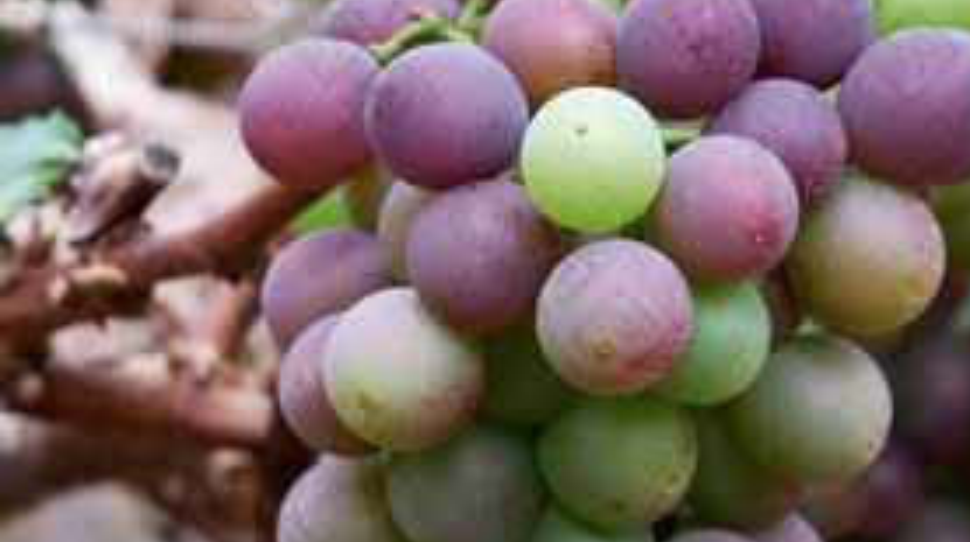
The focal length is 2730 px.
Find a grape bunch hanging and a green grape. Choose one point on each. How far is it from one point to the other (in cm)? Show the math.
Grape bunch hanging: pixel (590, 375), depth: about 35.0 cm
Green grape: pixel (618, 459), depth: about 36.8 cm
Difference across the image: about 1.2 cm
Depth difference = 36.8 - 35.0 = 1.8 cm
Straight-line distance = sqrt(difference across the image^2 + depth difference^2) = sqrt(1.2^2 + 1.8^2) = 2.2 cm
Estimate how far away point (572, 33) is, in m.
0.37
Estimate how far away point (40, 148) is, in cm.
46.6
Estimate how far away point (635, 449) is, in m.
0.37
